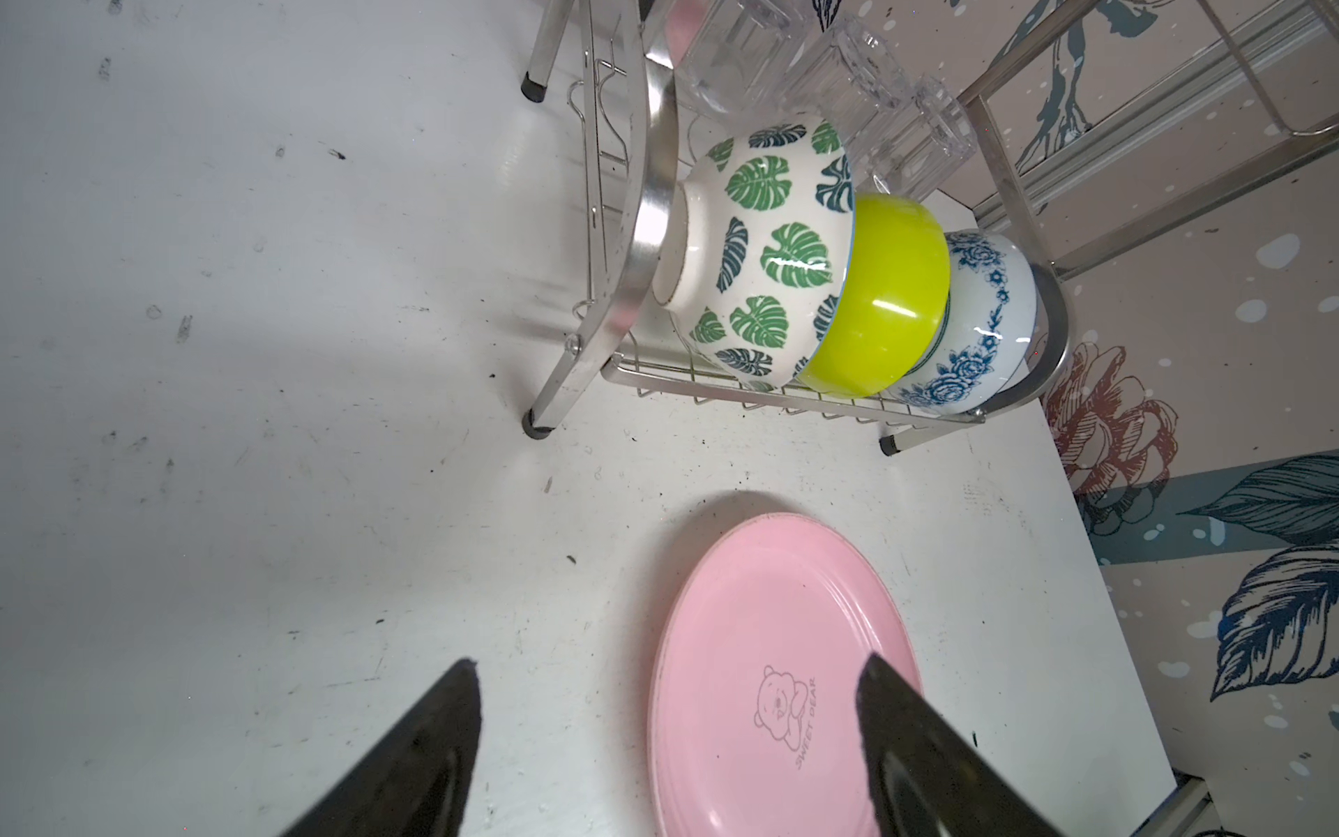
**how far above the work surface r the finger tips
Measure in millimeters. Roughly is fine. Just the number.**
147

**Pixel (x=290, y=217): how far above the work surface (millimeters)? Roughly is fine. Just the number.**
0

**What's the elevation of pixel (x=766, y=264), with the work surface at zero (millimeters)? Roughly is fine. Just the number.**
128

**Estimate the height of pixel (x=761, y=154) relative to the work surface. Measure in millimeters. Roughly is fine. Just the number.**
139

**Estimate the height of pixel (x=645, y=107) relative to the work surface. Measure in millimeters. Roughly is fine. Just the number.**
148

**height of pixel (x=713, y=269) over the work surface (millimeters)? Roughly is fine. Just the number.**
111

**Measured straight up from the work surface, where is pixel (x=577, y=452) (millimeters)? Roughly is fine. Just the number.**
0

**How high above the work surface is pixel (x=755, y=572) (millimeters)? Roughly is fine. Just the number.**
16

